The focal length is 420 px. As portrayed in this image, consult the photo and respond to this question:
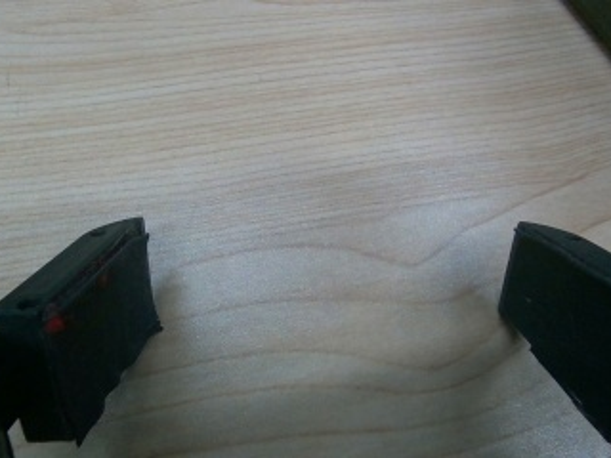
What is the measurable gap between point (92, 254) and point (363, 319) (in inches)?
2.35

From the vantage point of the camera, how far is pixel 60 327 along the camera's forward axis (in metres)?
0.059

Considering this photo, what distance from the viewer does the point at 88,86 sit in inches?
4.97

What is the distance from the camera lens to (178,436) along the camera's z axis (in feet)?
0.277

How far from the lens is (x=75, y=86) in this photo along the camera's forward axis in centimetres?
12.6

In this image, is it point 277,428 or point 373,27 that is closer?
point 277,428

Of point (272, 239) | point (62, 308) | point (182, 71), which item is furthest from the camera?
point (182, 71)

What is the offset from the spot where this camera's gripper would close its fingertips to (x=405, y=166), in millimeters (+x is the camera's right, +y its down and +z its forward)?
(23, -25, 4)

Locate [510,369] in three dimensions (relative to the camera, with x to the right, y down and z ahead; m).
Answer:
(0.046, 0.031, 0.094)

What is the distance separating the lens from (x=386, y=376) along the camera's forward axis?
9.2 cm

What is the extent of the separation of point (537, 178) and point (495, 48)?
0.052m

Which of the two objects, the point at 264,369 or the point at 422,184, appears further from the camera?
the point at 422,184

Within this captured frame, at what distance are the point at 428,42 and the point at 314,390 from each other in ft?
0.384

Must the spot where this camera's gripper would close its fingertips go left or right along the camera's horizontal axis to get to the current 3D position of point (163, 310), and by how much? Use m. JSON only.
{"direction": "left", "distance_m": 0.038}

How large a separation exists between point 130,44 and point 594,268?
0.142 metres

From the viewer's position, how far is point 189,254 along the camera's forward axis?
0.103 m

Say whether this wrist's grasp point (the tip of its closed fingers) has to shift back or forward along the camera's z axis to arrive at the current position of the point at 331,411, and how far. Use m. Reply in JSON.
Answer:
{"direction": "back", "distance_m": 0.026}

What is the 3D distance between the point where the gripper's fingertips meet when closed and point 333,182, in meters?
0.021

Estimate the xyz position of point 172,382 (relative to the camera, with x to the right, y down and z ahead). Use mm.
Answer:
(-29, 34, 89)

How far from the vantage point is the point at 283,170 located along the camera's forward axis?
115mm

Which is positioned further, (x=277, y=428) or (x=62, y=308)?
(x=277, y=428)

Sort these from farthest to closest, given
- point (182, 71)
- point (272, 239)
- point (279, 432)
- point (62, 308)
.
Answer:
point (182, 71) → point (272, 239) → point (279, 432) → point (62, 308)

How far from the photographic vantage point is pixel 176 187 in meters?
0.112

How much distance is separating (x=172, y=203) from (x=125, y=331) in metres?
0.043

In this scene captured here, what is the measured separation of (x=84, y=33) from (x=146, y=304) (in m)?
0.105

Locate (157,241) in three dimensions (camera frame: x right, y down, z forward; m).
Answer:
(-0.038, 0.003, 0.104)

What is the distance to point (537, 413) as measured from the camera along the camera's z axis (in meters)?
0.090
